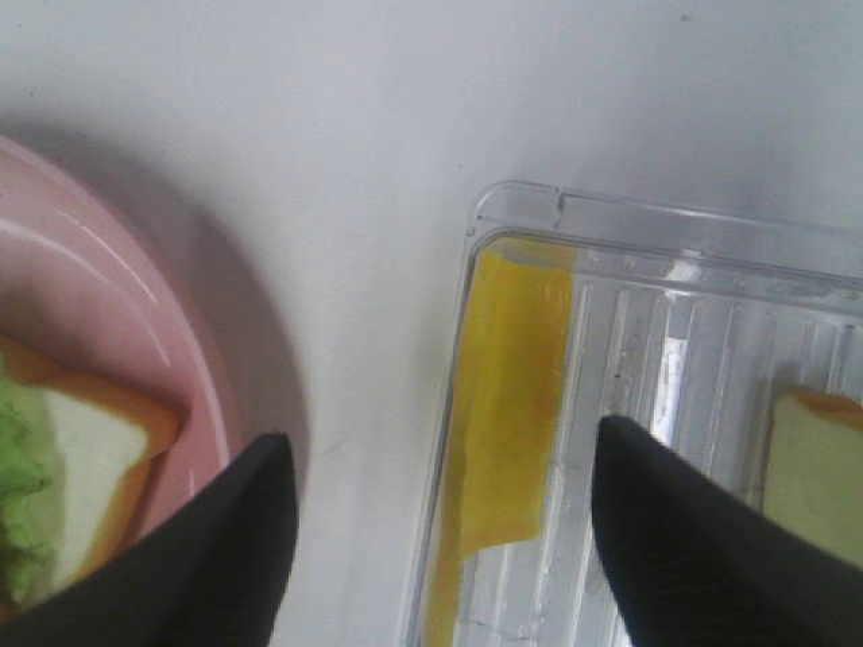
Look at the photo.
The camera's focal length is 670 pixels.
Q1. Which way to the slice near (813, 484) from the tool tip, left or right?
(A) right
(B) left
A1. A

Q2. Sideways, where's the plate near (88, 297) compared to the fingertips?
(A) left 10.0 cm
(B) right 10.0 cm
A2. A

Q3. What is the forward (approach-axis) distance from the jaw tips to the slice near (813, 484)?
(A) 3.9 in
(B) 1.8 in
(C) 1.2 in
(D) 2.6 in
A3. B

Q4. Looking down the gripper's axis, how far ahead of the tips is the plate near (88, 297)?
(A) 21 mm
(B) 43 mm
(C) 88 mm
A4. C

